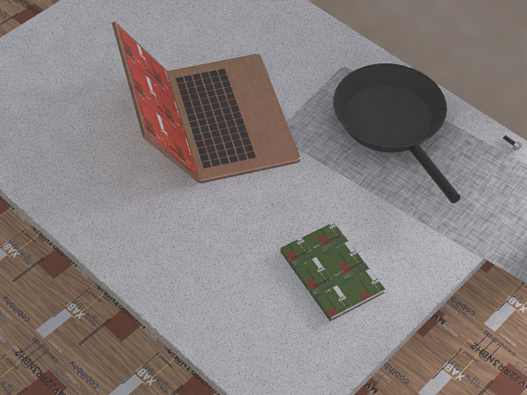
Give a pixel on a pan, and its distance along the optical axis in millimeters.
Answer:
(394,113), 2146 millimeters

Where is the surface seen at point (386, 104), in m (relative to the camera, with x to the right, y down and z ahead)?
(0.266, -0.200, 2.160)

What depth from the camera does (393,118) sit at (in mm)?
2136

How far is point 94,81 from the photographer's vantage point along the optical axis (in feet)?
7.227

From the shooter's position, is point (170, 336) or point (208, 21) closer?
point (170, 336)

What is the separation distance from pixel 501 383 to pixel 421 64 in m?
0.885

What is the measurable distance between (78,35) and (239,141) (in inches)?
19.45

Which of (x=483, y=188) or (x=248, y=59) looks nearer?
(x=483, y=188)

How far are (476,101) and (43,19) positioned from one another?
3.783 ft

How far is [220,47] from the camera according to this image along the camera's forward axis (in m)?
2.269

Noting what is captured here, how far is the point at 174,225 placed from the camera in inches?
77.55

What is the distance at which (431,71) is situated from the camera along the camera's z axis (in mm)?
2744

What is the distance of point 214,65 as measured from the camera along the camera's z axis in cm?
221.8

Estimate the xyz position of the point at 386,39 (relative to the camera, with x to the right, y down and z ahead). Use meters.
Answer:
(0.345, -0.444, 2.799)

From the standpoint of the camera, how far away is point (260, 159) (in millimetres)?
2057

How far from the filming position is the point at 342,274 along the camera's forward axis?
1.886 m

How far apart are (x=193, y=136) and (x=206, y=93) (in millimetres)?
124

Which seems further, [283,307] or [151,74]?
[151,74]
